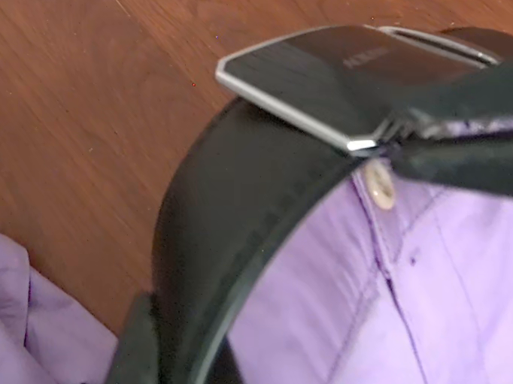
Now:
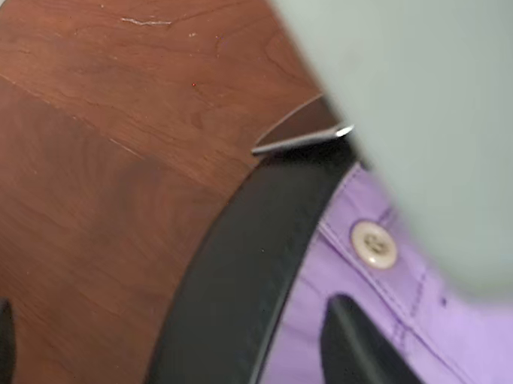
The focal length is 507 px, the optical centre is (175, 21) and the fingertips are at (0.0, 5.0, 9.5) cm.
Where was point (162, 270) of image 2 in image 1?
[110, 120]
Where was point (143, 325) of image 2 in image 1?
[78, 158]
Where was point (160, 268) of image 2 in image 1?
[110, 117]
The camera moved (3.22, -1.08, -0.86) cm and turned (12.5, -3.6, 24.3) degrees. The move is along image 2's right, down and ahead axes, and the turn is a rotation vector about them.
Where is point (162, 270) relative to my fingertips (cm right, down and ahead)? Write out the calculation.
Same point in image 1: (110, 120)
Lens distortion: small
Corrected for the turn = (110, 120) rotated by (-12.5, 3.6, -24.3) degrees = (212, 251)
Parallax in x = 212 - 162 = 50 px
Pixels from centre = 212 - 175 = 37 px
Depth = (focal length * move right - pixels from centre * move ahead) / parallax = (507 * 3.22 - 37 * (-0.86)) / 50 = (1632.54 - (-31.82)) / 50 = 1664.36 / 50 = 33.3 cm
Right of the camera ~ -0.9 cm
Down from the camera ~ 15.3 cm
From the fingertips = (right, down, depth) - fingertips = (-0.9, 15.3, 33.3) - (0.0, 5.0, 9.5) = (-0.9, 10.3, 23.8) cm
Would closing now pinch that exact spot? no
